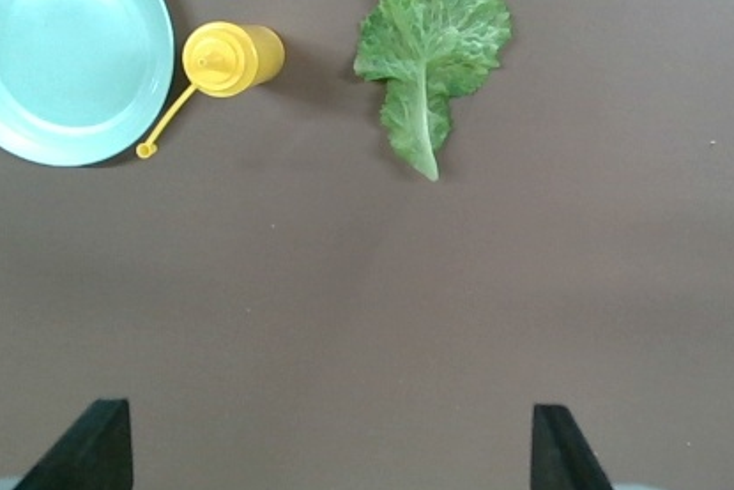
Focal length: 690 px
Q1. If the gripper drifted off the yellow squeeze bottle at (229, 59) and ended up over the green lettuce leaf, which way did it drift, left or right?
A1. right

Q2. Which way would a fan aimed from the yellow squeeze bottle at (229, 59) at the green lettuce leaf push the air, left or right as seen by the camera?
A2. right

